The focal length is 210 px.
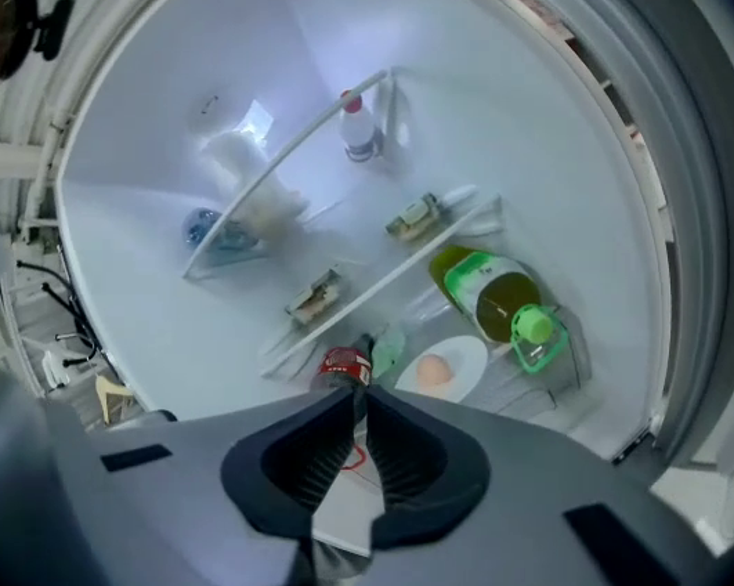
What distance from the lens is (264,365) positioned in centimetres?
31.0

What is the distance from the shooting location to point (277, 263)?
52.6cm

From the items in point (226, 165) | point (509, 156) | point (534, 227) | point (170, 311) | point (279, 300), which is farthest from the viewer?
point (279, 300)

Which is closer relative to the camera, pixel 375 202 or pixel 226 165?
pixel 226 165

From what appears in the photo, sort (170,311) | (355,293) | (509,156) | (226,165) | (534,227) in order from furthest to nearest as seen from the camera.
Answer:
1. (355,293)
2. (226,165)
3. (170,311)
4. (534,227)
5. (509,156)

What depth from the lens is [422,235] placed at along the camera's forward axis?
36.0 cm

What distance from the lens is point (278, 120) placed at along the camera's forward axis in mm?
368

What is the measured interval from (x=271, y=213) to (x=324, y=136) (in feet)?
0.86

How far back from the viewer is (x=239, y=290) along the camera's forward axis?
1.182 ft

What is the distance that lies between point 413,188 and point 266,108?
36.2 cm

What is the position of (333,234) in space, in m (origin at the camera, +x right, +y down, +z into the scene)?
(-0.082, -0.147, 0.505)

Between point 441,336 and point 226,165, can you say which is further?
point 441,336

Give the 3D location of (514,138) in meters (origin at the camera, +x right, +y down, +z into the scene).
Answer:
(0.127, -0.129, 0.132)

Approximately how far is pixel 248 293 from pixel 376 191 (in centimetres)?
37.0

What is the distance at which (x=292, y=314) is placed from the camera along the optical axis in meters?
0.38

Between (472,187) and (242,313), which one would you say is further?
(242,313)

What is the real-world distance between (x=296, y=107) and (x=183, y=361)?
0.54 m

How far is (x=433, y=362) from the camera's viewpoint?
27.6 centimetres

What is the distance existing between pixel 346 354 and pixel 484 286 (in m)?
0.26

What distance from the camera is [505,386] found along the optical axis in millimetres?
251

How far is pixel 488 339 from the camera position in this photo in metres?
0.24

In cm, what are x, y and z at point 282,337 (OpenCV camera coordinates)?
(-16.5, 8.9, 38.7)

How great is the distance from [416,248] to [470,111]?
250 mm
